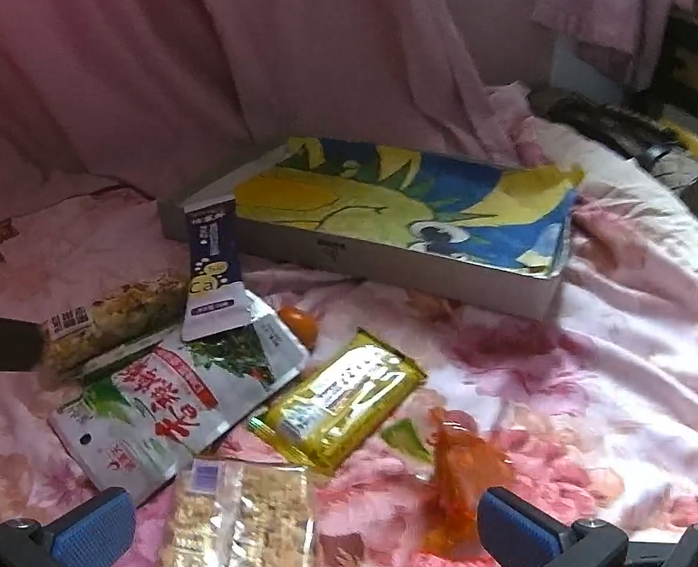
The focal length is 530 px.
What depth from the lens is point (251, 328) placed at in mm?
335

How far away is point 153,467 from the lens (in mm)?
268

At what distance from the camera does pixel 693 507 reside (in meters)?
0.271

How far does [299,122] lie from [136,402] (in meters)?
0.497

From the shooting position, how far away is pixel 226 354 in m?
0.319

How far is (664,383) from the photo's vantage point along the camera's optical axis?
0.355 m

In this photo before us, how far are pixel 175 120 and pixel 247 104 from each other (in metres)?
0.095

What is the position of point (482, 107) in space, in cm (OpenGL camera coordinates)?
(17.4, 23.3, -65.1)

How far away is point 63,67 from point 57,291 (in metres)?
0.293

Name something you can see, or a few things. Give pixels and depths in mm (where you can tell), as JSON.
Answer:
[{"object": "clear cereal pack", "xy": [237, 550]}, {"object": "yellow bar", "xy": [343, 397], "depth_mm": 324}, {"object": "dark blue stick pack", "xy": [213, 263], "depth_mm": 371}, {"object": "orange wrapper", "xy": [460, 486], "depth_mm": 235}, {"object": "shallow grey box", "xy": [414, 273], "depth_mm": 397}, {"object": "green-and-white pouch", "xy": [173, 405], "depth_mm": 289}]

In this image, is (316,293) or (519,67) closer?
(316,293)

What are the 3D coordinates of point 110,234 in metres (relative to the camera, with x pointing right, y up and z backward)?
(-0.224, 0.052, -0.466)

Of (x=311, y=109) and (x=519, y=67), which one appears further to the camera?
(x=519, y=67)

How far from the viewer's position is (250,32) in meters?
0.596

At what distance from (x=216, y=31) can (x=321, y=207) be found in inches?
10.21

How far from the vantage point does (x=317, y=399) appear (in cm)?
32.0

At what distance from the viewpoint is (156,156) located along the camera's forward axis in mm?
614

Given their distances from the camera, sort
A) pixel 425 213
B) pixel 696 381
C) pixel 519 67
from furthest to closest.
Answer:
pixel 519 67 > pixel 425 213 > pixel 696 381
